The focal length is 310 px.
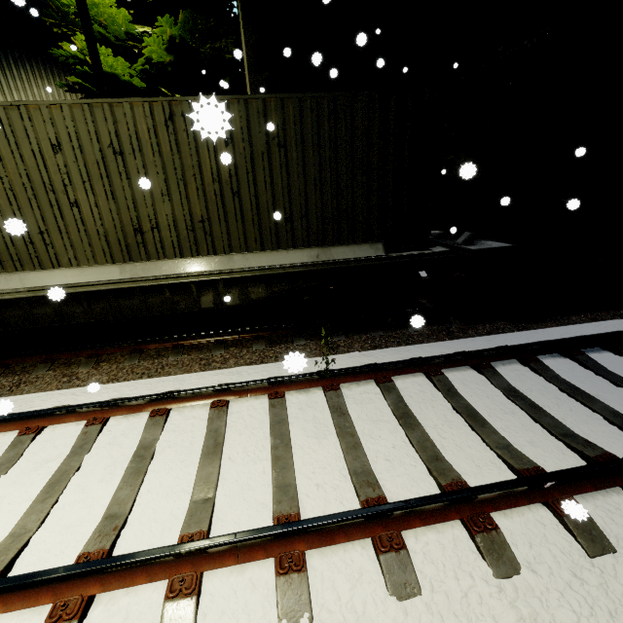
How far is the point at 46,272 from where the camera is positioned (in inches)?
203

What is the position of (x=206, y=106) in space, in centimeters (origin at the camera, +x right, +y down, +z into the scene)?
(-48, -93, 141)

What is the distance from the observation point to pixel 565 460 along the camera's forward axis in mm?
3090

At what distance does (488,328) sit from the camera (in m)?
6.22

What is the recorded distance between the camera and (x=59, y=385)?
204 inches

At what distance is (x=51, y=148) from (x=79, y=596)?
556 centimetres

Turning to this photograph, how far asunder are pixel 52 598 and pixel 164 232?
182 inches

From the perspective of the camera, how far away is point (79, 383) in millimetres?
5238

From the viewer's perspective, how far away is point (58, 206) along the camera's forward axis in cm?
492

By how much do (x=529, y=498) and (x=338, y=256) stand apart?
422 centimetres

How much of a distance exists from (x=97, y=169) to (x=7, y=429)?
12.6 ft

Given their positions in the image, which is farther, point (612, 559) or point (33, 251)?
point (33, 251)

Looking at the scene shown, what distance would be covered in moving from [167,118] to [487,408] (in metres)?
6.08

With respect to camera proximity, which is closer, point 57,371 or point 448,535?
point 448,535

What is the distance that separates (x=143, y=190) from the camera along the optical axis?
16.4 ft

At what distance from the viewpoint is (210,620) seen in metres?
2.06

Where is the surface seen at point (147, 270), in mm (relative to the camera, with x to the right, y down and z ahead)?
(-2795, -705, 5309)

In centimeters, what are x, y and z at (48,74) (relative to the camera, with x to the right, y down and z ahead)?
(-868, -782, 1027)

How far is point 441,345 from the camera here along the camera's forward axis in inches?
226

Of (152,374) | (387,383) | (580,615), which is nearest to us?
(580,615)

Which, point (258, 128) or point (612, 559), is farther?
point (258, 128)

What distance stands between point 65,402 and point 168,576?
3.60 meters

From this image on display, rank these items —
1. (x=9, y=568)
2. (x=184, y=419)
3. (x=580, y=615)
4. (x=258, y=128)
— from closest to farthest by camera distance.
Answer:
1. (x=580, y=615)
2. (x=9, y=568)
3. (x=184, y=419)
4. (x=258, y=128)
